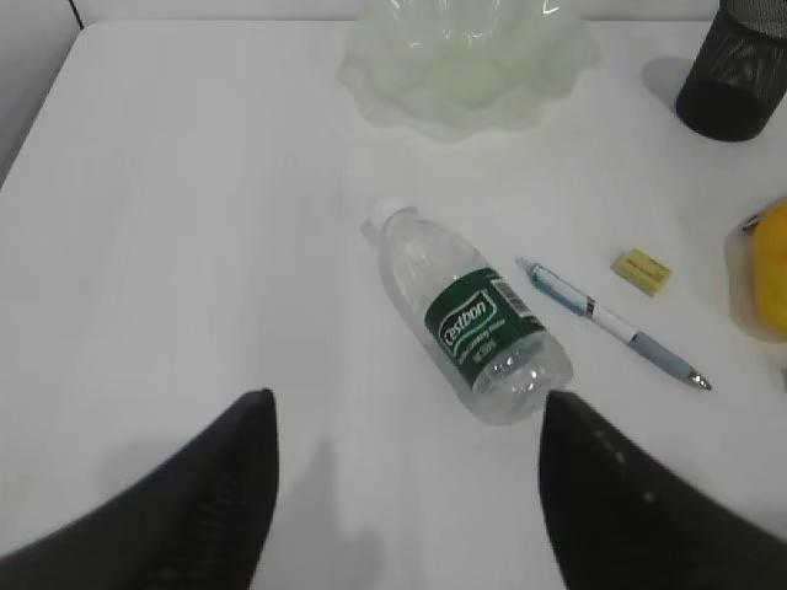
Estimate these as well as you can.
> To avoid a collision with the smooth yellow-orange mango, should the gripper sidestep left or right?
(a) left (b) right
a
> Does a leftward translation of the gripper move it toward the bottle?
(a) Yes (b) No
b
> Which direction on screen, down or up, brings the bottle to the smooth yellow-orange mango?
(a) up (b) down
a
